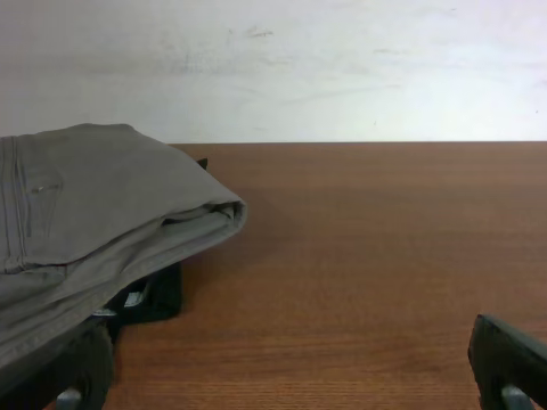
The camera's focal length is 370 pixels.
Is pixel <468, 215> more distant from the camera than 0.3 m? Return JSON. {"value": true}
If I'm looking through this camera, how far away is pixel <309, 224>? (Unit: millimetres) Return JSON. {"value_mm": 424}
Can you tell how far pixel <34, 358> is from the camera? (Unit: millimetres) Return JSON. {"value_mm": 73}
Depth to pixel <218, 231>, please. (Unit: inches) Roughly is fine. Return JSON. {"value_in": 13}
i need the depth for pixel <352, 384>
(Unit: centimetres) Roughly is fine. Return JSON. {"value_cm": 26}
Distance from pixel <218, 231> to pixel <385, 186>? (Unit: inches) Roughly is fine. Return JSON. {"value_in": 10}
